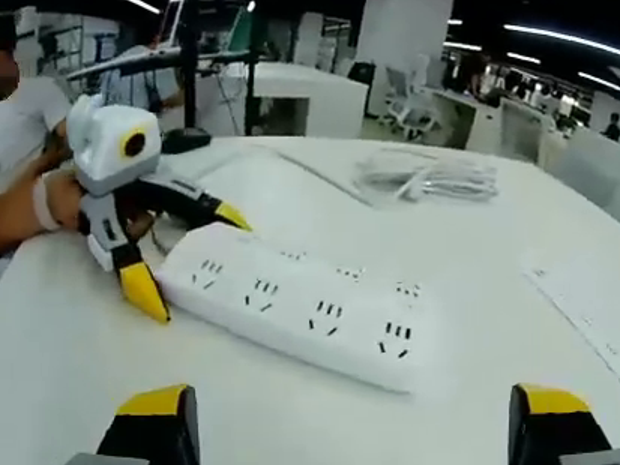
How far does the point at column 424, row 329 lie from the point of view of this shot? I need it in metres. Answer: Estimated at 0.198 metres.
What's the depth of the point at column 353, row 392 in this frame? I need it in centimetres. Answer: Maybe 18.3 centimetres.
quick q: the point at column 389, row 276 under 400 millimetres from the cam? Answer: yep
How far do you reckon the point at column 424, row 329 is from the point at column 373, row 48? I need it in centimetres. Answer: Looks like 478.8 centimetres.
